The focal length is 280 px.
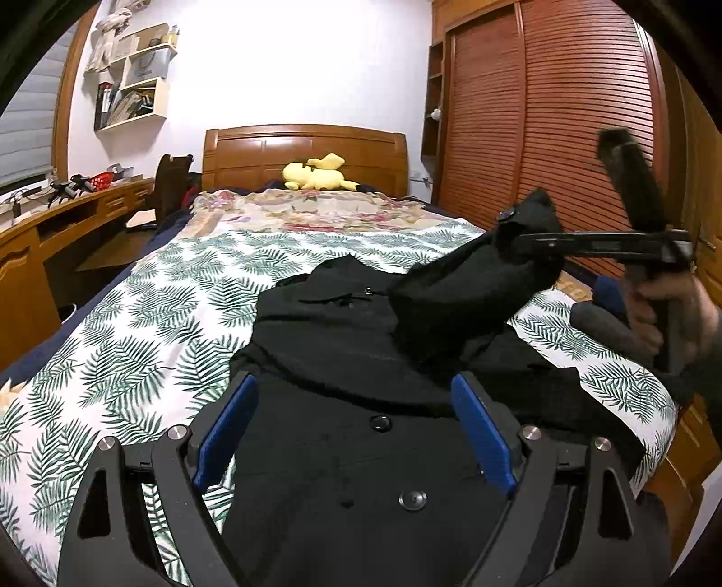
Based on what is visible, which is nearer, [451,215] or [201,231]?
[201,231]

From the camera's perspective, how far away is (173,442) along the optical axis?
66 millimetres

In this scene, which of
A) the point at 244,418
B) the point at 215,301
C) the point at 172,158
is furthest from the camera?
the point at 172,158

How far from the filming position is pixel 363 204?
55.63 inches

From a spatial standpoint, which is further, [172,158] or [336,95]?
[336,95]

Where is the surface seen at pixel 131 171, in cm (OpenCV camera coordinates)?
(-152.1, -91.1, 128.3)

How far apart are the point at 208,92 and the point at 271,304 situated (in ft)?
5.861

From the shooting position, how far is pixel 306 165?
1.584m

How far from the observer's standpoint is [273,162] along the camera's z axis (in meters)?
1.529

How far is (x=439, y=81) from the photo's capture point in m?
1.420

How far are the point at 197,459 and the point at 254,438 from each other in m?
0.198

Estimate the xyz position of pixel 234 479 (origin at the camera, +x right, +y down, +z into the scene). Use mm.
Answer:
(-101, 145, 184)

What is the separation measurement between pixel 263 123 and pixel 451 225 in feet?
4.562

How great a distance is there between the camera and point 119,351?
315 millimetres

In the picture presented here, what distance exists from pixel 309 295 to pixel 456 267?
289 millimetres

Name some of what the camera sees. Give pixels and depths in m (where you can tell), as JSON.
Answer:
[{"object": "floral blanket", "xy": [312, 207], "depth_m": 1.326}, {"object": "wooden desk", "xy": [54, 225]}, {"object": "large black buttoned garment", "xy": [343, 407], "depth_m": 0.291}, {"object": "slatted wardrobe", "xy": [542, 113], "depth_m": 0.717}, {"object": "yellow plush toy", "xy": [316, 174], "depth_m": 1.498}, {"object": "wooden headboard", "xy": [307, 153], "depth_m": 1.573}]

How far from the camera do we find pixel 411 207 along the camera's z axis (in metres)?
1.468

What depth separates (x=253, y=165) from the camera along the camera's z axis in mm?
1498
